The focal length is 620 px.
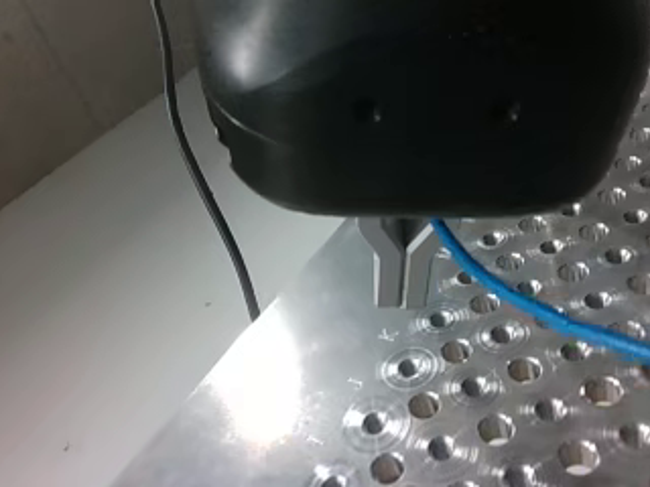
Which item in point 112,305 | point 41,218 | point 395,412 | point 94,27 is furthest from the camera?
point 94,27

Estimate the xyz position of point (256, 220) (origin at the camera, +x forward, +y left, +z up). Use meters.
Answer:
(1.590, 0.173, 0.059)

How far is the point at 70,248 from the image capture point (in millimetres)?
1779

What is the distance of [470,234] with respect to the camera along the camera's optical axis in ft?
0.701

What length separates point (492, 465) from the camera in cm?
14.2

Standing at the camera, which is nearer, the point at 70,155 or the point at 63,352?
the point at 63,352

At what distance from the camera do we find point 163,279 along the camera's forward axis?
1.521m

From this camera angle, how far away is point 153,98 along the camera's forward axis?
2508 mm

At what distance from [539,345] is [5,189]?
7.134 ft

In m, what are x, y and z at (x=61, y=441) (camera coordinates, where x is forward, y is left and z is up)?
(1.178, 0.493, -0.372)

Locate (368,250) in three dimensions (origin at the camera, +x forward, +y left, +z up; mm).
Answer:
(224, -16, -3)

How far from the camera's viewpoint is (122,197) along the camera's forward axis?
6.386 feet

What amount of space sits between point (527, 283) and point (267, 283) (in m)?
1.193

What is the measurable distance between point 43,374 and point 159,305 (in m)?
0.276

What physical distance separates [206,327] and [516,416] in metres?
1.216

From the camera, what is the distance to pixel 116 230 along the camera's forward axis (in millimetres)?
1788

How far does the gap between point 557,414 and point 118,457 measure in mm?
1092

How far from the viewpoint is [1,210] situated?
2076 millimetres

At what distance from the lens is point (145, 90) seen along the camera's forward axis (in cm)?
245.6

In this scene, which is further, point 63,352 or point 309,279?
point 63,352

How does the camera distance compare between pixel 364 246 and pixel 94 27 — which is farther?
pixel 94 27

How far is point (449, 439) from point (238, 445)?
5.9 centimetres

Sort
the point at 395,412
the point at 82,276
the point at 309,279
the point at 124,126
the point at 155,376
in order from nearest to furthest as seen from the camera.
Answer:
1. the point at 395,412
2. the point at 309,279
3. the point at 155,376
4. the point at 82,276
5. the point at 124,126
